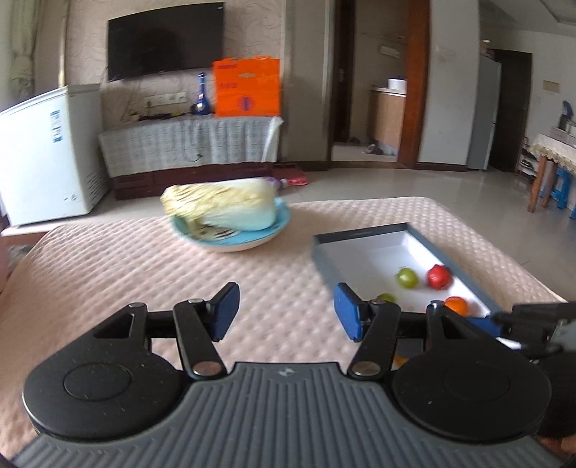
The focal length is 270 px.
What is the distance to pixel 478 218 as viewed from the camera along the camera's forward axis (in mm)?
1678

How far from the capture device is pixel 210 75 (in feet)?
5.554

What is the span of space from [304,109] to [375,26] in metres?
2.123

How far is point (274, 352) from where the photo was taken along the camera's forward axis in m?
0.253

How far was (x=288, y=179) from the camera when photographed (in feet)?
6.161

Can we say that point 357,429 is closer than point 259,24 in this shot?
Yes

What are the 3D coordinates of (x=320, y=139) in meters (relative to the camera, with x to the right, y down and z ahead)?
(0.281, -0.715, 2.153)

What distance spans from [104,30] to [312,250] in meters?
2.298

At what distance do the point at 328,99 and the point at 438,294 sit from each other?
2.016 m

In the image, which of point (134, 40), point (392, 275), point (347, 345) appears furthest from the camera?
point (134, 40)

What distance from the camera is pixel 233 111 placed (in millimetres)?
1568

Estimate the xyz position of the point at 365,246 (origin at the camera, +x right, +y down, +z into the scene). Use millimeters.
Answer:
(121, 32, 404)

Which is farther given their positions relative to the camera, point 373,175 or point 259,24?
point 373,175

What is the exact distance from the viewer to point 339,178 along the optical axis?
2.172 meters

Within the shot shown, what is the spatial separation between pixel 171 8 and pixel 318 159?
1.751 metres

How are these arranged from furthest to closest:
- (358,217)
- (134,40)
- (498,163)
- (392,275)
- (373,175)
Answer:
(498,163), (373,175), (134,40), (358,217), (392,275)

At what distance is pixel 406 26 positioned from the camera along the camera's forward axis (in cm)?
272.8

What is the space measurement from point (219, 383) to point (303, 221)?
0.449 m

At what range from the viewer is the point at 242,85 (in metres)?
1.468

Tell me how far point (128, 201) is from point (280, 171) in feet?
3.725

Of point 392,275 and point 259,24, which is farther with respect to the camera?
point 259,24

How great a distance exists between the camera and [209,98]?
1.750m

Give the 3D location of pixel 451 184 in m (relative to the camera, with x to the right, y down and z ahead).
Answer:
(1.607, -0.400, 2.263)
